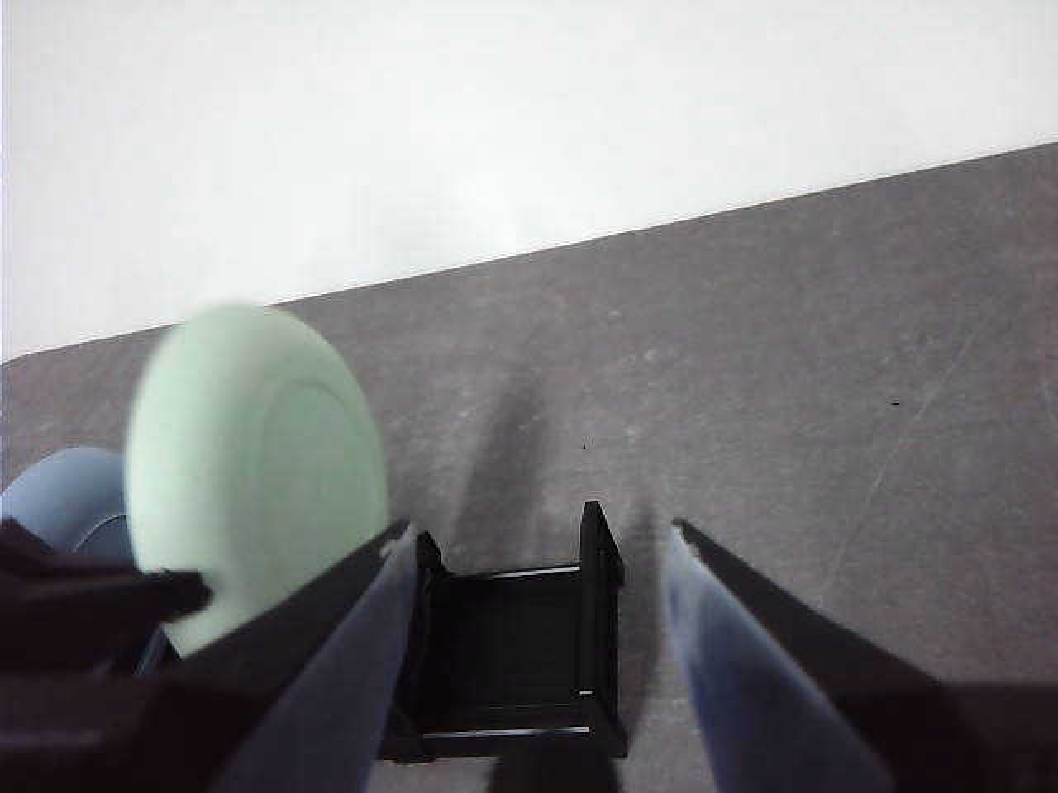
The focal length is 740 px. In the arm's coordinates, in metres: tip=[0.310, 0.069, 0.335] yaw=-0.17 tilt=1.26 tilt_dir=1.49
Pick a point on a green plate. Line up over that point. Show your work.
Green plate: pixel (257, 455)
Going straight down, the gripper lands: below the image
Error right in the image ≈ -0.147 m
Error up in the image ≈ 0.143 m
Image right, in the arm's axes = (cos(yaw), sin(yaw)) = (cos(-0.17), sin(-0.17)) = (0.986, -0.169)
Image up, in the arm's axes = (-sin(yaw), cos(yaw)) = (0.169, 0.986)
Move = error right * image right + error up * image up = -0.147 * (0.986, -0.169) + 0.143 * (0.169, 0.986) = (-0.121, 0.166) m
Goal = tip + move = (0.310, 0.069) + (-0.121, 0.166) = (0.189, 0.235) m
Distance to move = sqrt((-0.121)^2 + 0.166^2) = 0.205 m
Lined up before moving (within 0.02 m)? 0.205 >= 0.02, so no
